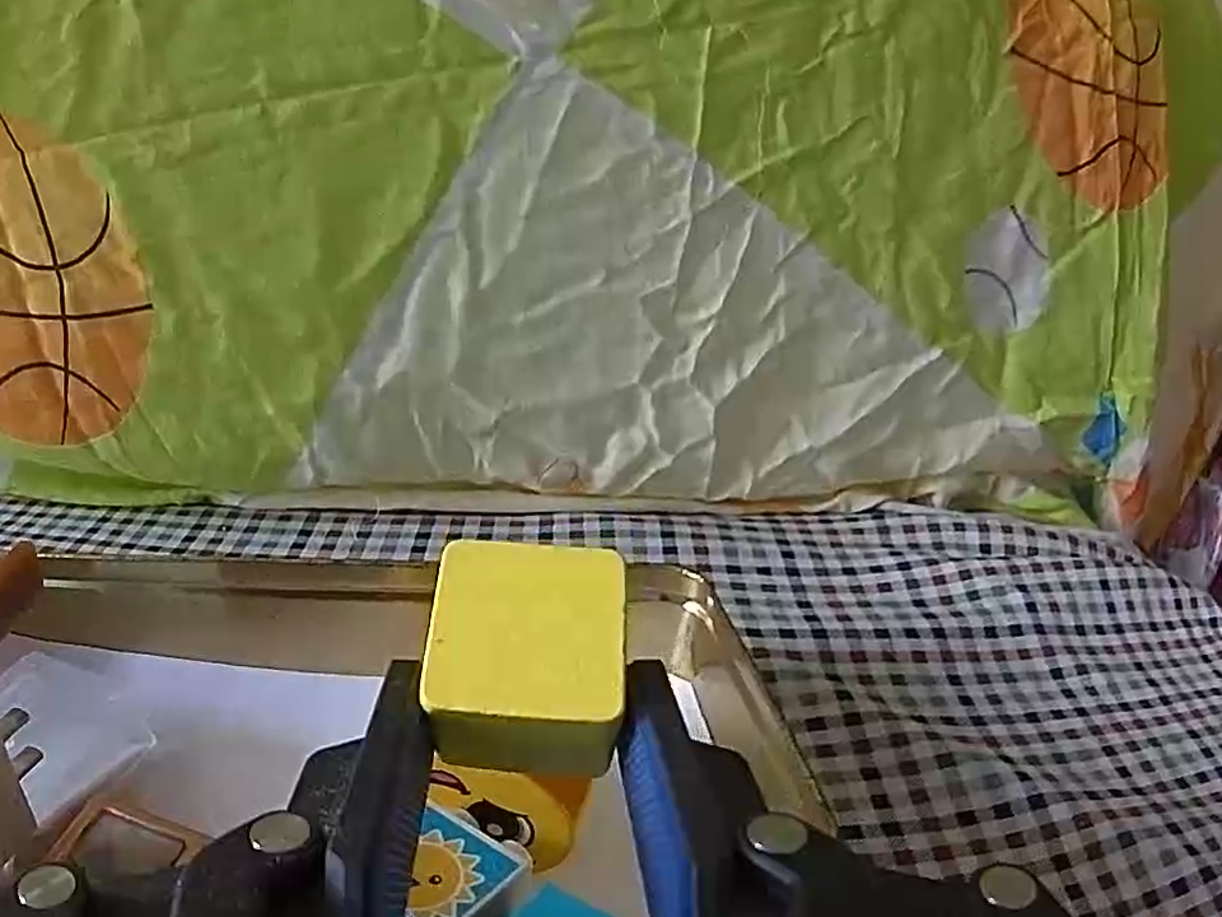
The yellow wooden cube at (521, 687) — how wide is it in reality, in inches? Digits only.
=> 1.1
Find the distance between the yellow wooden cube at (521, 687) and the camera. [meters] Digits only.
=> 0.107
